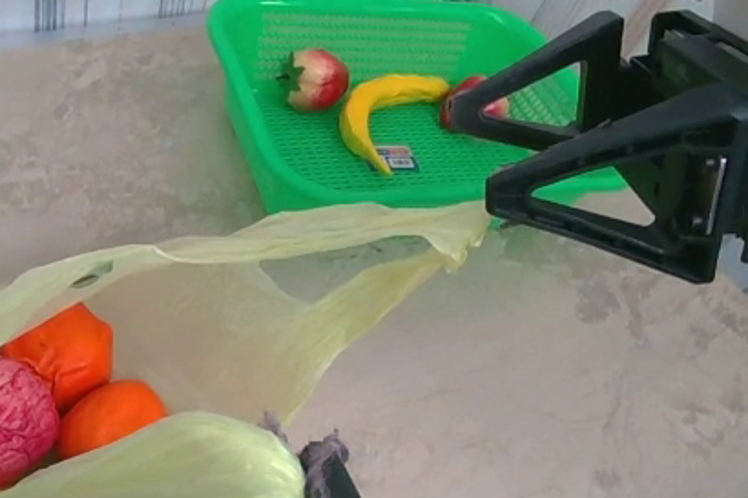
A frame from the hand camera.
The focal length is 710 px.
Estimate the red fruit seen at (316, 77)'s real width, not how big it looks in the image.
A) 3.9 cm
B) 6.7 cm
B
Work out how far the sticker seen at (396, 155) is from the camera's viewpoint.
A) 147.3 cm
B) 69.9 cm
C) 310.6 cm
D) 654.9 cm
B
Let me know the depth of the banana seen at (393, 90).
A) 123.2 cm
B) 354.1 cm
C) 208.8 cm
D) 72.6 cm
D
